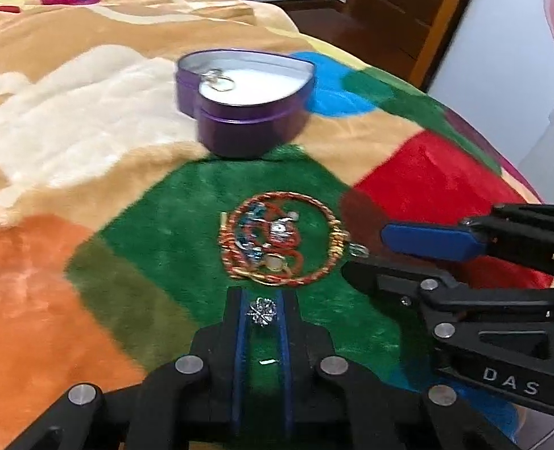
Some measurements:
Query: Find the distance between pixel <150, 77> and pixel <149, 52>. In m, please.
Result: Around 0.05 metres.
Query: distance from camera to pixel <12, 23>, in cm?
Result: Around 24 centimetres.
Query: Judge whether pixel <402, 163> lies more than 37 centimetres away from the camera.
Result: No.
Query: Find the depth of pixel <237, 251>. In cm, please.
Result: Around 17 centimetres.
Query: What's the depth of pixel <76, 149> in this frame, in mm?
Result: Around 194 millimetres.
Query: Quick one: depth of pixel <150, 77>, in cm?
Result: Around 25 centimetres.
